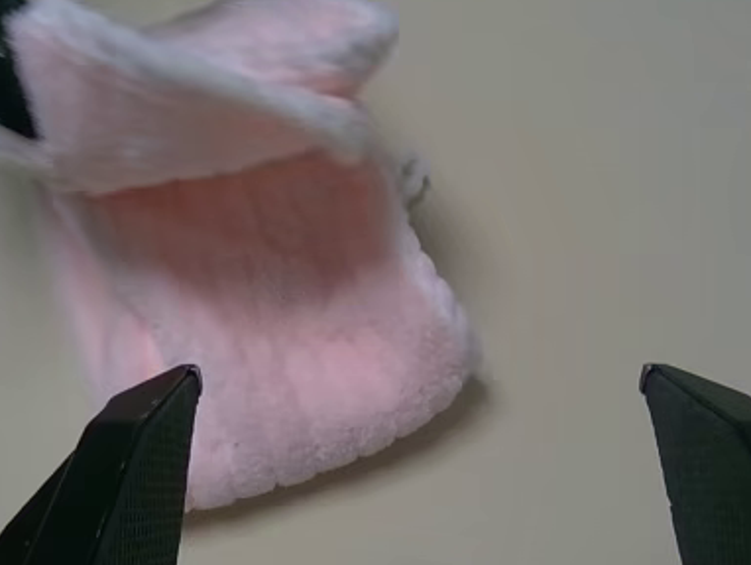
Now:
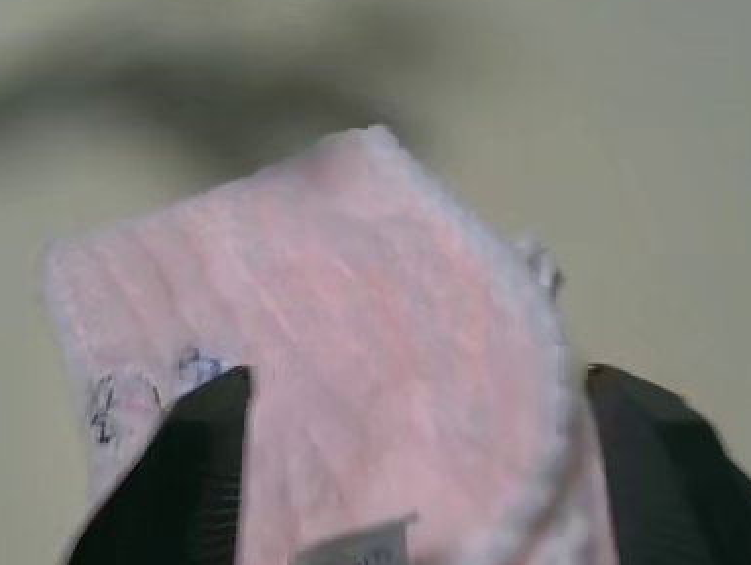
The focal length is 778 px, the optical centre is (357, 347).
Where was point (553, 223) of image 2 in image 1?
[431, 133]
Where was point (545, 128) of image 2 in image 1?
[432, 55]
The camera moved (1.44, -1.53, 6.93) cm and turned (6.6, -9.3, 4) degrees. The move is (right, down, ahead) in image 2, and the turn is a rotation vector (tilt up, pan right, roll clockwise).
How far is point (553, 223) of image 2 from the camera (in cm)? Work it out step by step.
In image 1: (431, 133)
Lens distortion: small
Without the rotation = (431, 133) rotated by (-6.6, 9.3, -4) degrees = (546, 213)
Disparity in y = 213 - 223 = -10 px
Pixels from centre = 213 - 347 = -134 px
Depth = (focal length * move down - pixels from centre * move ahead) / disparity = (778 * (-1.53) - (-134) * 6.93) / (-10) = (-1190.34 - (-928.62)) / (-10) = -261.72 / (-10) = 26.2 cm
